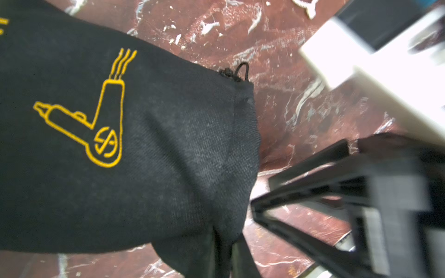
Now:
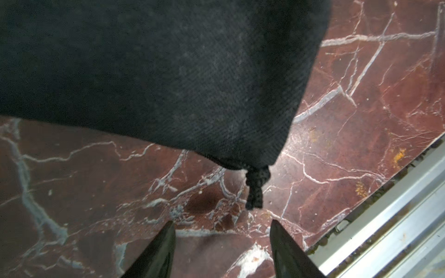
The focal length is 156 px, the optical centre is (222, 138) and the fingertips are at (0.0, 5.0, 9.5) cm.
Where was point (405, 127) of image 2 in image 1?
[324, 227]
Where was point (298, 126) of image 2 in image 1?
[249, 227]
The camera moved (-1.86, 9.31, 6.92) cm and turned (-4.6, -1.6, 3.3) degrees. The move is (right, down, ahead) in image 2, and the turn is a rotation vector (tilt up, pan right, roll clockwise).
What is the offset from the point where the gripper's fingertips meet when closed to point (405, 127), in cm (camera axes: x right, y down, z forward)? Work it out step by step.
Match in image 1: (324, 227)
Lens distortion: small, but non-square pixels can throw off triangulation
Depth by eye ~ 13.8 cm
Right of the camera = (x - centre x) * depth / focal length = (405 - 222) * 13.8 / 156 = 16.2 cm
Down from the camera = (y - centre y) * depth / focal length = (127 - 138) * 13.8 / 156 = -1.0 cm
Offset = (right, down, depth) - fingertips = (16.2, -1.0, 13.8) - (0.0, 5.0, 9.5) = (16.2, -6.0, 4.3) cm
Between the fingers? no
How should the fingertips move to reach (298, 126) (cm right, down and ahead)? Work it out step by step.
Match in image 1: (249, 227)
Lens distortion: small, but non-square pixels can throw off triangulation
Depth by eye ~ 12.7 cm
Right of the camera = (x - centre x) * depth / focal length = (298 - 222) * 12.7 / 156 = 6.2 cm
Down from the camera = (y - centre y) * depth / focal length = (126 - 138) * 12.7 / 156 = -1.0 cm
Offset = (right, down, depth) - fingertips = (6.2, -1.0, 12.7) - (0.0, 5.0, 9.5) = (6.2, -6.0, 3.2) cm
Between the fingers? no
